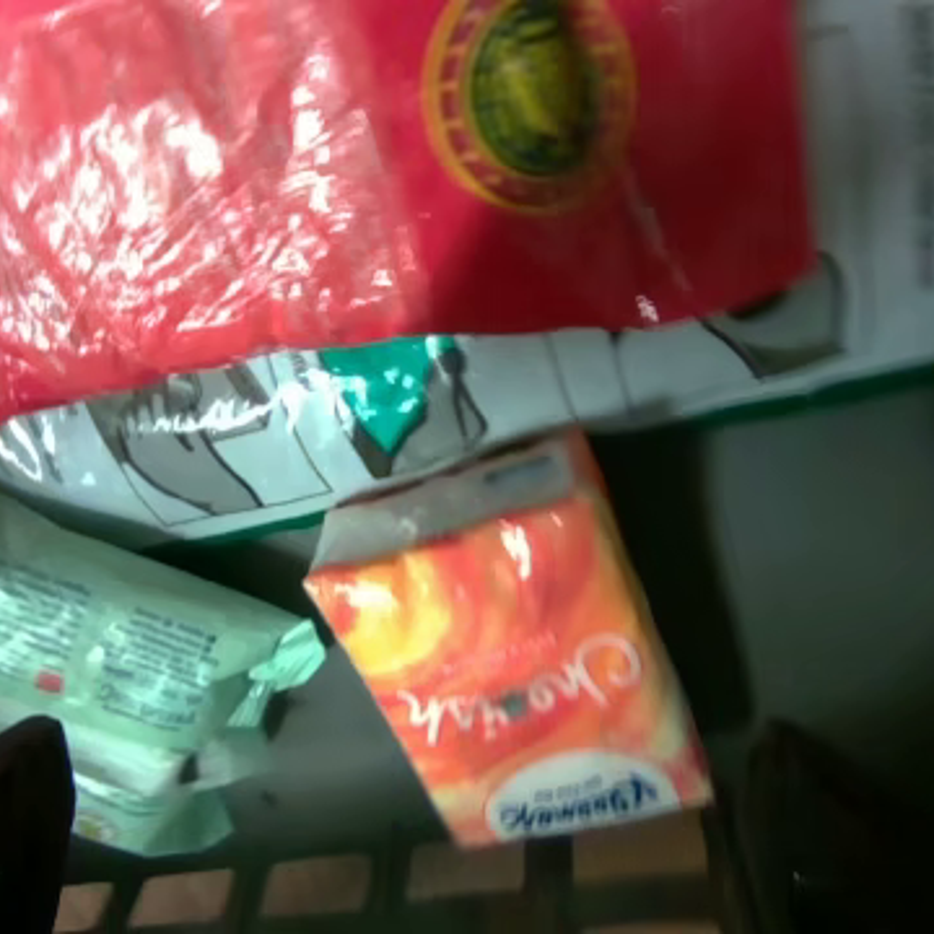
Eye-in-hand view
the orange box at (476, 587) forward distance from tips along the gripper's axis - 4.3cm
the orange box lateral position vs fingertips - Right by 1.3cm
